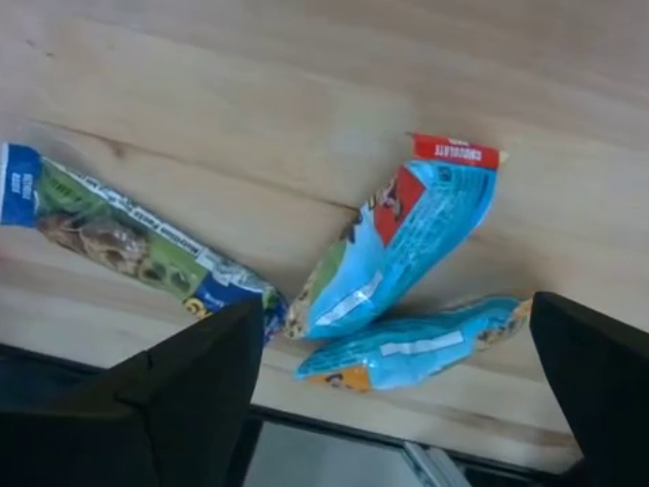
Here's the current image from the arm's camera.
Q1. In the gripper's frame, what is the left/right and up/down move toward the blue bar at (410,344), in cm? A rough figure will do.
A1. Move the gripper 1 cm to the right and 5 cm down.

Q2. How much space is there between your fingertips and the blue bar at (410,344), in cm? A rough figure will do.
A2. 8 cm away.

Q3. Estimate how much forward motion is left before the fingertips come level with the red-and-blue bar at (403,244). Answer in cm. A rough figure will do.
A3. 4 cm.

